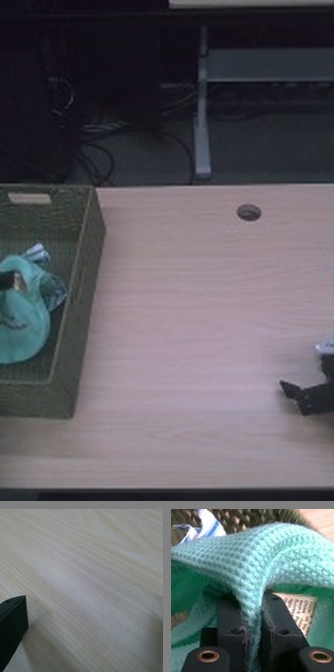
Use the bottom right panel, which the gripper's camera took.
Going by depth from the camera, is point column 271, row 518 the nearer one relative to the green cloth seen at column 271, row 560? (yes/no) No.
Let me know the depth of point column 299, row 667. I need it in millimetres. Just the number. 70
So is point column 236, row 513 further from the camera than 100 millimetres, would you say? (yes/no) Yes.
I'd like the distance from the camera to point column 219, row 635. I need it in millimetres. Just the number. 78
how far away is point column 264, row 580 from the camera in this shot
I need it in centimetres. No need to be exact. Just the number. 10
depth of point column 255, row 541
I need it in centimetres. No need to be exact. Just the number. 10
